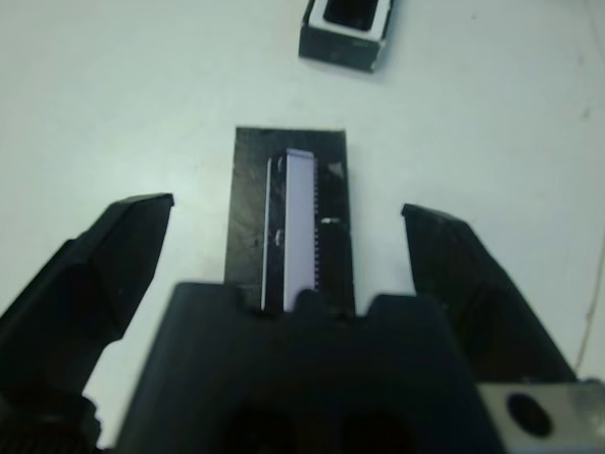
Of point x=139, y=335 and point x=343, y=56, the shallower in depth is point x=139, y=335.
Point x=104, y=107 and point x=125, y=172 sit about 5 centimeters from each other.
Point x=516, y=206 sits 17 centimeters from the camera.
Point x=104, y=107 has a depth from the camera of 18 centimeters.
